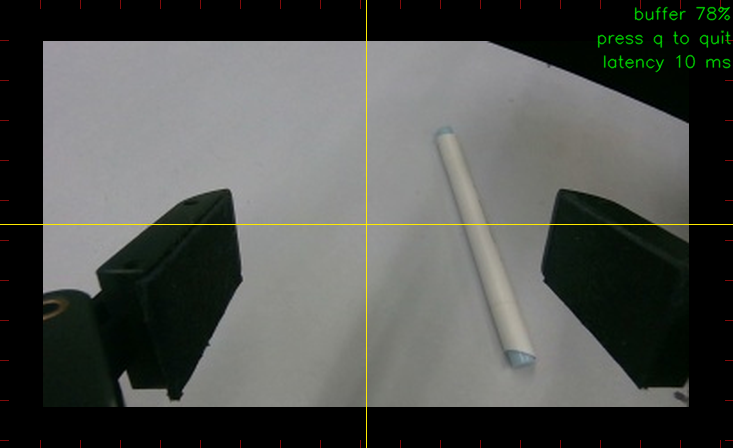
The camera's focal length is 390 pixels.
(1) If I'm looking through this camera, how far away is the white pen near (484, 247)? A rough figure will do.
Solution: 202 millimetres
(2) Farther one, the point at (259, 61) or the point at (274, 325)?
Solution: The point at (259, 61)
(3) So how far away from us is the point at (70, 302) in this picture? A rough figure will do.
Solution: 63 millimetres
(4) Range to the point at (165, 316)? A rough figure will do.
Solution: 69 millimetres
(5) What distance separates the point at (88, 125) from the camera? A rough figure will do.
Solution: 236 millimetres
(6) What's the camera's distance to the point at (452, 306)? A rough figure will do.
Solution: 192 millimetres
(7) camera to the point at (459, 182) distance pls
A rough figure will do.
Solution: 225 millimetres
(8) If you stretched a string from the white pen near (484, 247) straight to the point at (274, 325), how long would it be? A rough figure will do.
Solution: 112 millimetres
